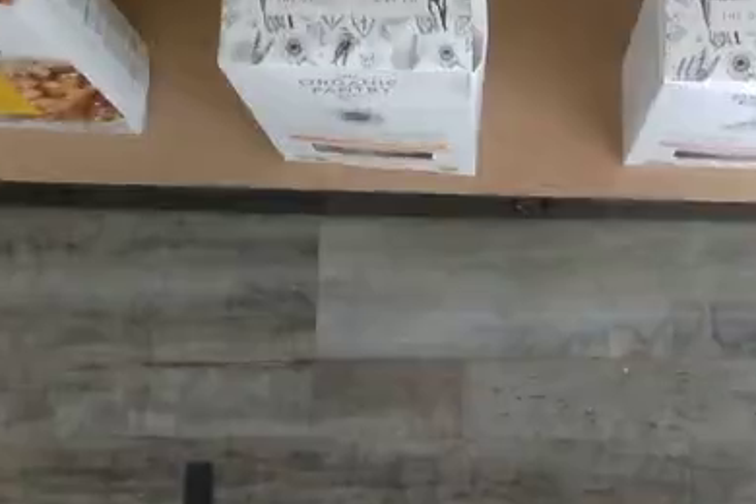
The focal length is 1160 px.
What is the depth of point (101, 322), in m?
0.776
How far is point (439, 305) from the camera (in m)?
0.776
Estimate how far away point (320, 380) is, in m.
0.767
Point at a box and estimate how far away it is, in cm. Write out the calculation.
Pixel: (353, 49)
Edge pixels: (222, 46), (483, 67)
Size in the image = √((483 − 222)² + (67 − 46)²) = 262 px
True size ≈ 12.2 cm
Depth = focal length × true size / size in the image = 1160 × 12.2 / 262 = 54.0 cm
